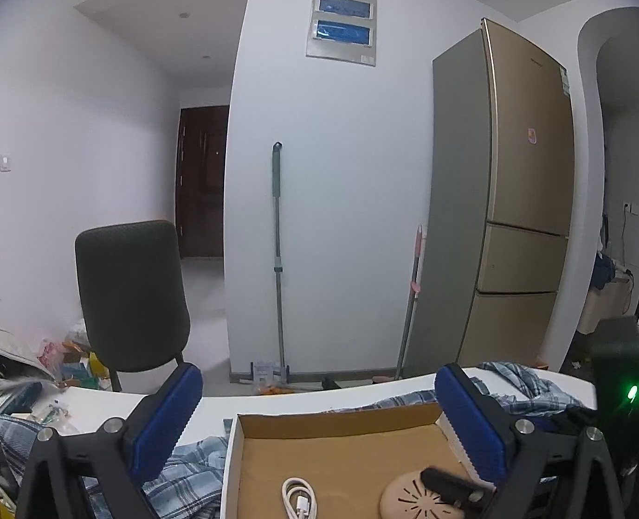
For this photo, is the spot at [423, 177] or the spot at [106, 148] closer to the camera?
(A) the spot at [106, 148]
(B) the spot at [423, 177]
B
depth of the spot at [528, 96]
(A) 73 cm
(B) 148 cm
A
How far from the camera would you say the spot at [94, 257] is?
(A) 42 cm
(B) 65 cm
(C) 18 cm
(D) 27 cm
B
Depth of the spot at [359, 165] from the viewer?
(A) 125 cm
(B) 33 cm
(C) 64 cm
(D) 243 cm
A
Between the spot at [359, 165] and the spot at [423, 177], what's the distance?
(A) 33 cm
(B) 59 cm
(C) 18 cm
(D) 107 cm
A
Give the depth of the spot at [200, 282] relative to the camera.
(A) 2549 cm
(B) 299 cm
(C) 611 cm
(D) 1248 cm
B
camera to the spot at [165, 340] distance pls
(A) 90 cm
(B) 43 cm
A
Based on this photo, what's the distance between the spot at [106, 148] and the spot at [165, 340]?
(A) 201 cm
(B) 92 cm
A
